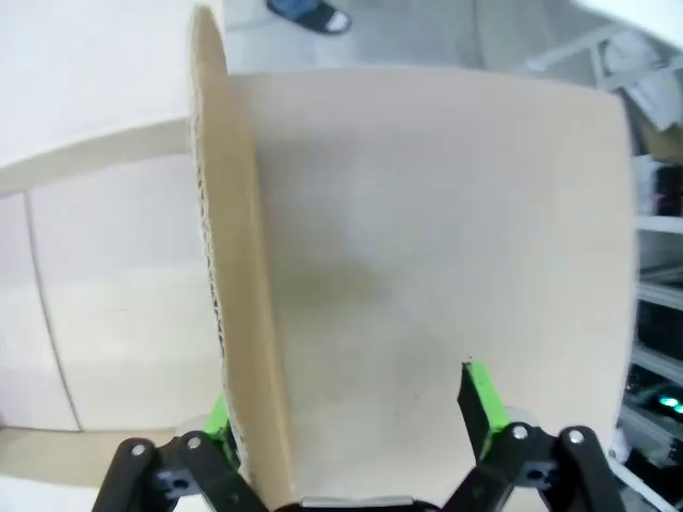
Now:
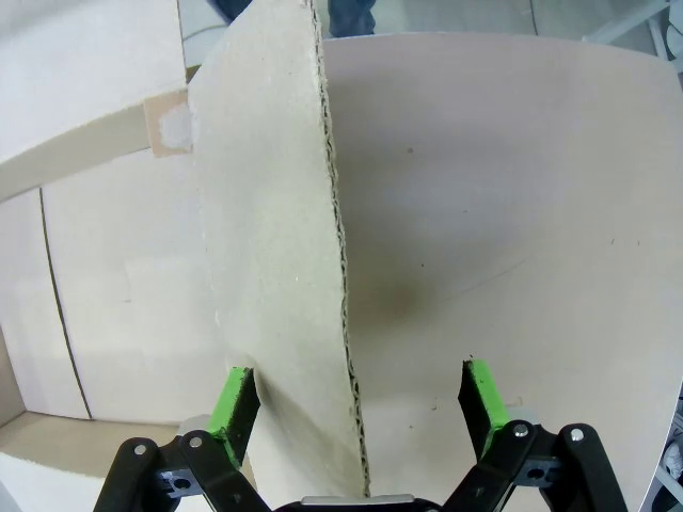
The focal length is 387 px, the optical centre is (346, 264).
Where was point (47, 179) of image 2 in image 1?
[34, 185]
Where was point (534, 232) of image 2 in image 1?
[498, 241]
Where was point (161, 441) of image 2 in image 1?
[159, 441]
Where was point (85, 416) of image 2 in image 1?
[74, 428]
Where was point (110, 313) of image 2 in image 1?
[104, 321]
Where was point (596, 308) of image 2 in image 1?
[549, 305]
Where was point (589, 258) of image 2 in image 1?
[544, 263]
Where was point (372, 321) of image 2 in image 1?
[362, 321]
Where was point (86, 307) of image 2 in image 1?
[77, 316]
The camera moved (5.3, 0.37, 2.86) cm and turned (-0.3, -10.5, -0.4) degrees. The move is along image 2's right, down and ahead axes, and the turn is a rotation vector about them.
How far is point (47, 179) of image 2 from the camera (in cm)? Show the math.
In image 1: (34, 185)
Lens distortion: too large to triangulate
Depth by eye ~ 27.4 cm
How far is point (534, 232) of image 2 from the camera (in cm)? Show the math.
In image 1: (498, 241)
Lens distortion: too large to triangulate
Depth by eye ~ 27.7 cm
